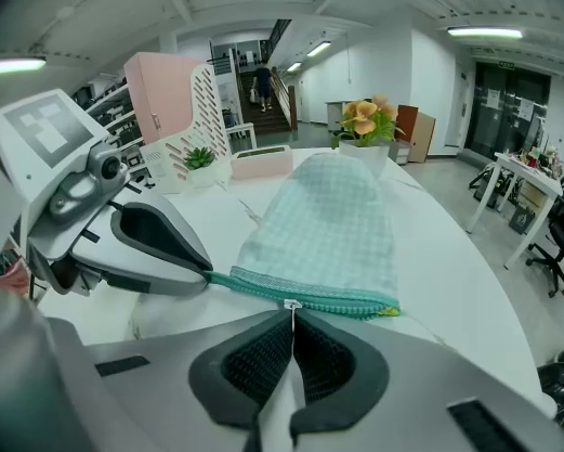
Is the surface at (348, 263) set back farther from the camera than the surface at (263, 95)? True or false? false
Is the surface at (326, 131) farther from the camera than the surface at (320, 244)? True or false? true
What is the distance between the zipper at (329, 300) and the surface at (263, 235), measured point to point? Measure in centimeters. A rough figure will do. 8 centimetres
